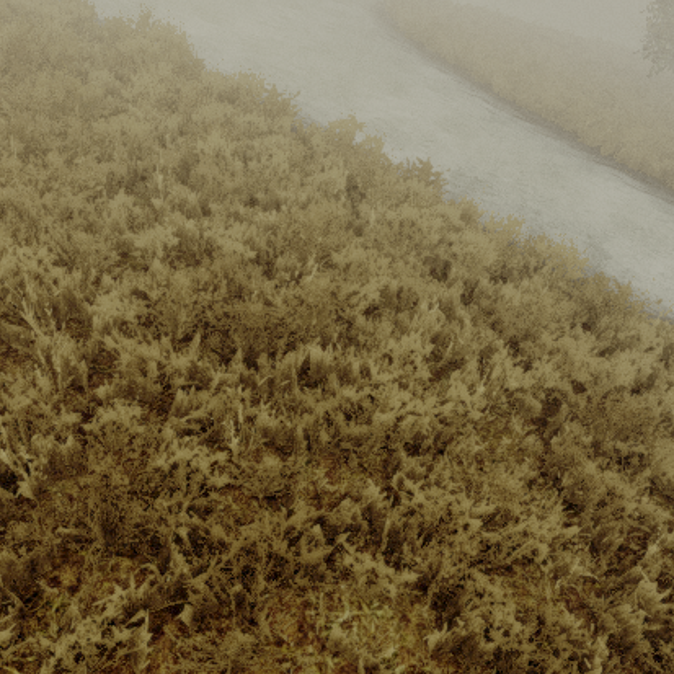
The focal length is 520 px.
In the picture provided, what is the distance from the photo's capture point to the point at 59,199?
4.95 m

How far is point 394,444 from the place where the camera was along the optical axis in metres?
4.08

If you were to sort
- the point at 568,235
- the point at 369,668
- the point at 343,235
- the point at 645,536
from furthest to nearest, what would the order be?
the point at 568,235, the point at 343,235, the point at 645,536, the point at 369,668

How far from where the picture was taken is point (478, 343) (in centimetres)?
509

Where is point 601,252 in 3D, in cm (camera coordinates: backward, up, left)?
(-834, 143, -442)

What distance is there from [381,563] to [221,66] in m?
10.7

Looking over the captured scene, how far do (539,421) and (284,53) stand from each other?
39.4 ft

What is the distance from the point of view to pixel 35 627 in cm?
279

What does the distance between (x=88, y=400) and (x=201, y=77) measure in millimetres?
6632

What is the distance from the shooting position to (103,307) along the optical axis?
166 inches

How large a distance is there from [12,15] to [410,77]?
9.30m

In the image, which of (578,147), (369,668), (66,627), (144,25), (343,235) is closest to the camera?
(66,627)

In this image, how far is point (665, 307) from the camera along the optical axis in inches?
288

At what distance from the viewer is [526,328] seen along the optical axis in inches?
215

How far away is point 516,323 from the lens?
5.12 m

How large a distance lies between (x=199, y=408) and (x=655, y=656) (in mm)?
3486

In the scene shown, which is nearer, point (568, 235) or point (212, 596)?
point (212, 596)

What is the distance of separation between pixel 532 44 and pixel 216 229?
22.9 metres

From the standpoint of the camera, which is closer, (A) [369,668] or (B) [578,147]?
(A) [369,668]

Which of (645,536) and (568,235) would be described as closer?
(645,536)

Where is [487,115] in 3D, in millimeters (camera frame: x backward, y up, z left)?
(-13253, 5814, -3948)

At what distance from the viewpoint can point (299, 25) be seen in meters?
15.9

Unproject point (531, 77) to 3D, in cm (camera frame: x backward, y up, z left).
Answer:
(-1632, 844, -633)
